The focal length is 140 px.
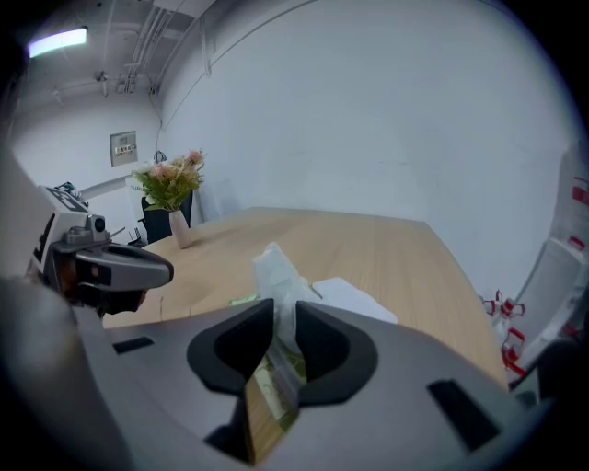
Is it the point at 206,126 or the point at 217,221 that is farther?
the point at 206,126

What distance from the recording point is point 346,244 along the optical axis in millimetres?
353

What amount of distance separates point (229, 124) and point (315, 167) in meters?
0.773

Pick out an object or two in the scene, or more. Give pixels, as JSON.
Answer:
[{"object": "crumpled white wet wipe", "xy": [274, 269]}]

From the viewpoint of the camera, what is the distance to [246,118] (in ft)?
2.410

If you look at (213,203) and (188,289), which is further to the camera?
(213,203)

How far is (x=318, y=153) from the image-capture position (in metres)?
0.605

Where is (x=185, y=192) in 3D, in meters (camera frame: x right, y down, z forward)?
(-0.305, -0.125, 0.345)

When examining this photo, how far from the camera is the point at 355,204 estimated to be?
600 mm

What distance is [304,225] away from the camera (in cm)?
50.2

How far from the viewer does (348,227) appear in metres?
0.456

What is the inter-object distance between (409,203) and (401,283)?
457mm

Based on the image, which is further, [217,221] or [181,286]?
[217,221]

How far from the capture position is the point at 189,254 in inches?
14.57

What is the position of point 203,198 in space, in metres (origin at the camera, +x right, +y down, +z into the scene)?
(-0.953, -0.413, 1.388)

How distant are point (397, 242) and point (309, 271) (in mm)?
276

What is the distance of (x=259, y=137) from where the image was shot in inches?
29.17

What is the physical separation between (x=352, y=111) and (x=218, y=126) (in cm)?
102.1
